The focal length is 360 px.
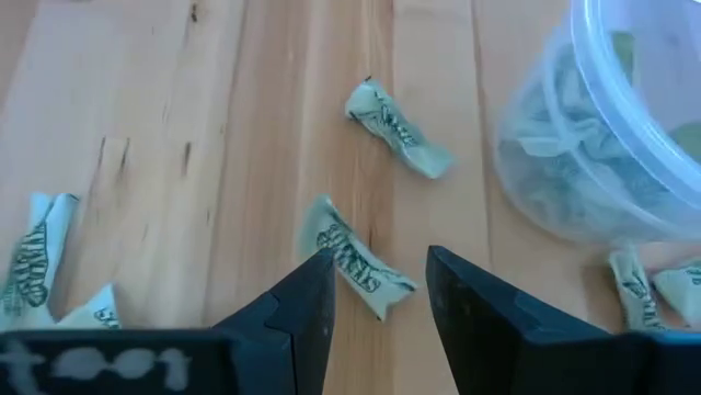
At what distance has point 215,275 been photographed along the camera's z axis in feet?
0.48

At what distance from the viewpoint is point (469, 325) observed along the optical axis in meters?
0.08

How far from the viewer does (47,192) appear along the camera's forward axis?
0.483ft

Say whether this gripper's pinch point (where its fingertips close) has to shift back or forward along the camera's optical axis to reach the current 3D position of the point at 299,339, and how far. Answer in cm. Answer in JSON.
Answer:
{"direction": "back", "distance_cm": 5.0}

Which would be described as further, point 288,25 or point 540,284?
point 288,25

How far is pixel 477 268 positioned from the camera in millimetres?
89

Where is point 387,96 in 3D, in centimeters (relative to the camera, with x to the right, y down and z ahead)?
(1.6, -5.0, 16.8)

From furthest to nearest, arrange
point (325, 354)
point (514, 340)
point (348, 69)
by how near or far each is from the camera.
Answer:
point (348, 69) > point (325, 354) > point (514, 340)

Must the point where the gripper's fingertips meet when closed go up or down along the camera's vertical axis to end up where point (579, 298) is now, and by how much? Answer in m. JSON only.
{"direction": "down", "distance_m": 0.024}

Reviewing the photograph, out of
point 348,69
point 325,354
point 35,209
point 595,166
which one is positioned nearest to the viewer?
point 325,354

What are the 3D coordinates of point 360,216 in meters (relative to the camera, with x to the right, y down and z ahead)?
(0.004, 0.007, 0.158)

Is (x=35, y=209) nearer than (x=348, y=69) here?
Yes

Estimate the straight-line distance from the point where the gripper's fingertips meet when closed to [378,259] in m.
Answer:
0.04

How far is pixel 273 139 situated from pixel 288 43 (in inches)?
2.11

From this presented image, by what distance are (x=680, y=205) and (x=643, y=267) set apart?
89mm

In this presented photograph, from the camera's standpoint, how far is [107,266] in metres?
0.14

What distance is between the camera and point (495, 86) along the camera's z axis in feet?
0.60

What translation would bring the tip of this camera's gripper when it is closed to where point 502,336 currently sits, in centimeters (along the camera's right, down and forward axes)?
(1.7, 0.6, -4.5)

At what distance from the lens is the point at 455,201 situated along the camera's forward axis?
0.16 metres

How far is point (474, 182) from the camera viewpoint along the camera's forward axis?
0.549ft

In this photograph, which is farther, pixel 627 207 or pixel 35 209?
pixel 35 209

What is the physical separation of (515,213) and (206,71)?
0.529 feet

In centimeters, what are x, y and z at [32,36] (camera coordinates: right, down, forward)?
(-15.1, -7.8, 16.6)

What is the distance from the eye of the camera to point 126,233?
146 mm

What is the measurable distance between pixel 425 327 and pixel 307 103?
11.4cm

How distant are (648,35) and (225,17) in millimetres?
233

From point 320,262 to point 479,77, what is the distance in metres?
0.14
